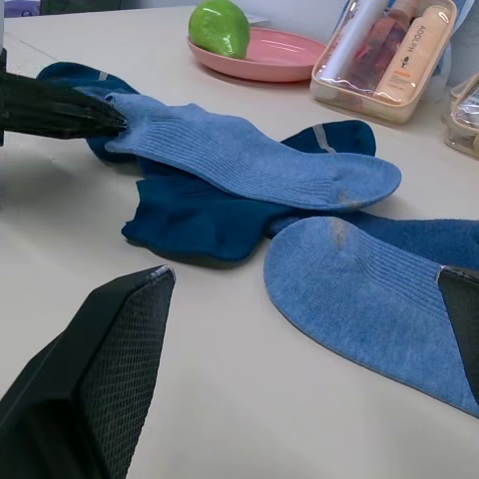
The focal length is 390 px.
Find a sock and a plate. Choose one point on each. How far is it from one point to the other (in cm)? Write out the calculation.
Sock: at (221, 149), depth: about 28.1 cm
Plate: at (278, 55), depth: about 54.1 cm
Difference across the image: about 19.7 cm
Depth difference = 54.1 - 28.1 = 26.0 cm
Distance = sqrt(difference across the image^2 + depth difference^2) = sqrt(19.7^2 + 26.0^2) = 32.6 cm
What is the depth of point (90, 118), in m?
0.254
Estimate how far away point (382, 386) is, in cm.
16.6
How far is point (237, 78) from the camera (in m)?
0.476
